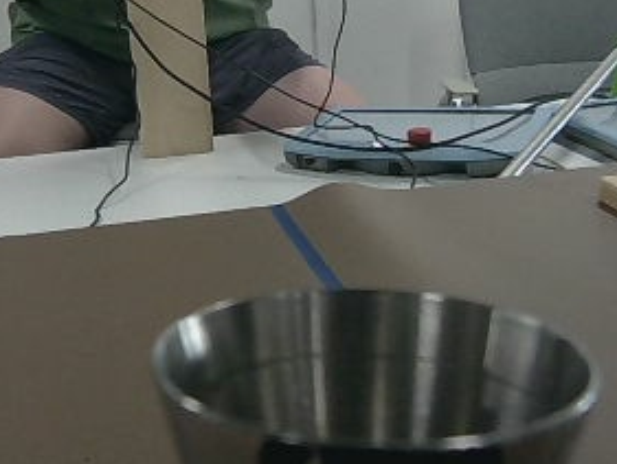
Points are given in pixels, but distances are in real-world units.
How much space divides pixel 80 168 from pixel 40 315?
742mm

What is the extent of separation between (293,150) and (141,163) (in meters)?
0.209

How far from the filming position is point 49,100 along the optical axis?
148.8 centimetres

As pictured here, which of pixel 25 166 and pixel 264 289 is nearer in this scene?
pixel 264 289

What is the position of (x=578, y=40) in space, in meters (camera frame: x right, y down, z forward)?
(0.644, -0.456, 2.434)

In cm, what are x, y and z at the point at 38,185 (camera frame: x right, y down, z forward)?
(-32.6, -5.6, 122.3)

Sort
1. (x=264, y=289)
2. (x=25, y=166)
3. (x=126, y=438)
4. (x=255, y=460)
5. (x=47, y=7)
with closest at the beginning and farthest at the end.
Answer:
(x=255, y=460)
(x=126, y=438)
(x=264, y=289)
(x=25, y=166)
(x=47, y=7)

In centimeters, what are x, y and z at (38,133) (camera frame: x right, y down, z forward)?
(-38.5, -14.1, 143.9)

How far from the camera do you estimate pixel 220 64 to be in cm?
159.0

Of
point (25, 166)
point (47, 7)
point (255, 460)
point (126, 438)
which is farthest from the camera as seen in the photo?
point (47, 7)

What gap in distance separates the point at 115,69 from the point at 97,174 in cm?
39.9

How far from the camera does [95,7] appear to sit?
5.063 ft

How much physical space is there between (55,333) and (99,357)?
45mm

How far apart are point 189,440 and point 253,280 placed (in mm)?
412

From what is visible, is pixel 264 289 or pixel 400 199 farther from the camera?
pixel 400 199

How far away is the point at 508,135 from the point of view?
1.207m

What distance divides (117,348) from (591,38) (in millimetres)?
2123

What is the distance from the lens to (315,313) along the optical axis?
9.33 inches

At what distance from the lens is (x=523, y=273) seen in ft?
1.948

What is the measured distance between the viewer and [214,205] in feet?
3.625

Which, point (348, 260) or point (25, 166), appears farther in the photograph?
point (25, 166)

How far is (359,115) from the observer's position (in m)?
1.348

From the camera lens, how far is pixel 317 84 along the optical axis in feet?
5.073
